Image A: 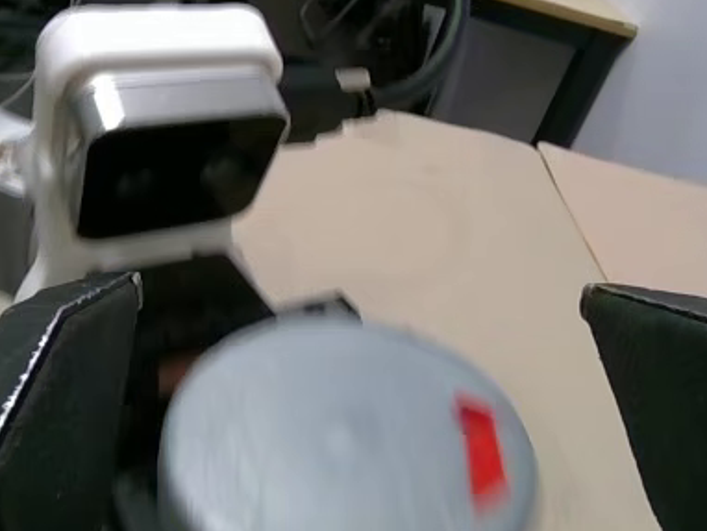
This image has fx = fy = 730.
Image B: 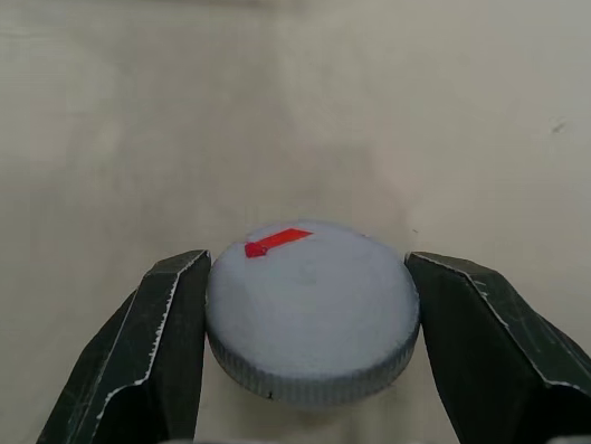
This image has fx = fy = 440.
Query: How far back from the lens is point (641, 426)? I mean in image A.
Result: 9.3 centimetres
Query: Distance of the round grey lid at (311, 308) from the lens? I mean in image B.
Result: 8.7 centimetres
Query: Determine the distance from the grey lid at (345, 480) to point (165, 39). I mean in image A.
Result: 9.4 centimetres
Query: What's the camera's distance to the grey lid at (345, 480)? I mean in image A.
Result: 9.5 centimetres
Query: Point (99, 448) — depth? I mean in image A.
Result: 8.1 centimetres
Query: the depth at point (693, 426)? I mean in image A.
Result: 8.2 centimetres
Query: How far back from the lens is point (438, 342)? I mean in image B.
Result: 8.7 centimetres
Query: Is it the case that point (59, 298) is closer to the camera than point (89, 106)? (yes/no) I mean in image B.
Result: Yes
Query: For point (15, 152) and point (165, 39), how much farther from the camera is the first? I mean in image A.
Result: 9.0 centimetres
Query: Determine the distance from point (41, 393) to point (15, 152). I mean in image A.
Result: 19.2 centimetres
